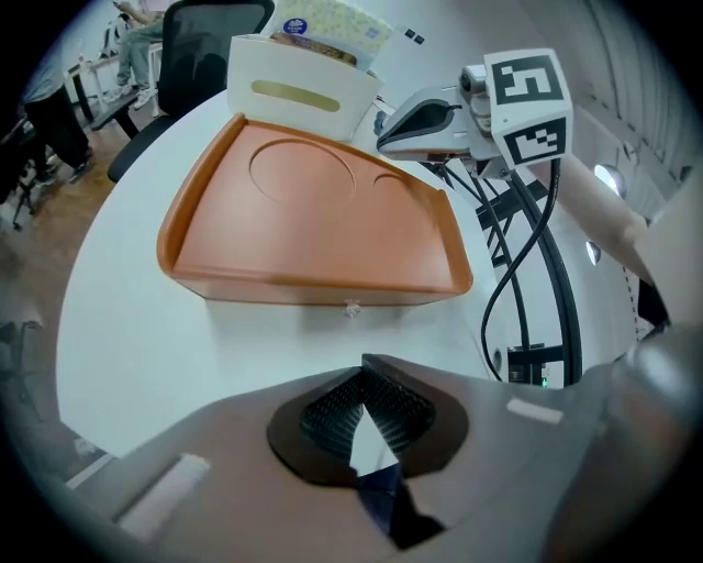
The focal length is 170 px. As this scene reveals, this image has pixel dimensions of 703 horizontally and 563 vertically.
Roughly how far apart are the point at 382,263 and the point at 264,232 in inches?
3.33

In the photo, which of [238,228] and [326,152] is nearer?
[238,228]

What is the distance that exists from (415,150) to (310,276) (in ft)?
0.513

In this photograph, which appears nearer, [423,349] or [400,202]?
[400,202]

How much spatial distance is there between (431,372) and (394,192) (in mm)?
155

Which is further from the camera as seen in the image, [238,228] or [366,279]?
[366,279]

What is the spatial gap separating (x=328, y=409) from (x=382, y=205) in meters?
0.154

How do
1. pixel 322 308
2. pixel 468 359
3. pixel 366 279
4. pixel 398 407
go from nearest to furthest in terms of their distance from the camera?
1. pixel 398 407
2. pixel 366 279
3. pixel 322 308
4. pixel 468 359

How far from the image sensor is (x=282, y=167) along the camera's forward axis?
0.335ft

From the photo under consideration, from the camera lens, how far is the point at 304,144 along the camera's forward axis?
0.377 feet

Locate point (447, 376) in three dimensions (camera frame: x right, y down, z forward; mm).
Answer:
(47, 49, 69)

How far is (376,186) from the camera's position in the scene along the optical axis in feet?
0.468

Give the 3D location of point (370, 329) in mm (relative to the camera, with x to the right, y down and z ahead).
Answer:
(20, 61, 191)

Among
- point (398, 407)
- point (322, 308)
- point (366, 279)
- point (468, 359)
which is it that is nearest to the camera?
point (398, 407)

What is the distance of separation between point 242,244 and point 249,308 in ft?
0.275

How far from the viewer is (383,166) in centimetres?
15.4

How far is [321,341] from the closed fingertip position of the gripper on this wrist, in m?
0.067

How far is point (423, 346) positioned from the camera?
221 mm

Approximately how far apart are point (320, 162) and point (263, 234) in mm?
81

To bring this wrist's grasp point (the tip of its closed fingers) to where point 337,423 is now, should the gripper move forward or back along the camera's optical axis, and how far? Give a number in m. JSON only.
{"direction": "back", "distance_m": 0.037}

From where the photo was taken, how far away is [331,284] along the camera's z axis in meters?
0.102

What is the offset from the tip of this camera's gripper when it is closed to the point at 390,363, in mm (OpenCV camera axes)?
(14, -2, -18)

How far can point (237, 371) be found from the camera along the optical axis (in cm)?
12.0

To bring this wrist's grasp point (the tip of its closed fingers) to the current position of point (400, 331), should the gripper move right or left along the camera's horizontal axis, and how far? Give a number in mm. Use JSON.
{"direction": "right", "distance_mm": 53}

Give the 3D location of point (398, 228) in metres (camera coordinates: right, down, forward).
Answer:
(0.040, -0.045, 0.143)

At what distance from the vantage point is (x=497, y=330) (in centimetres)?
34.7

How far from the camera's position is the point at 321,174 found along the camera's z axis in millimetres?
117
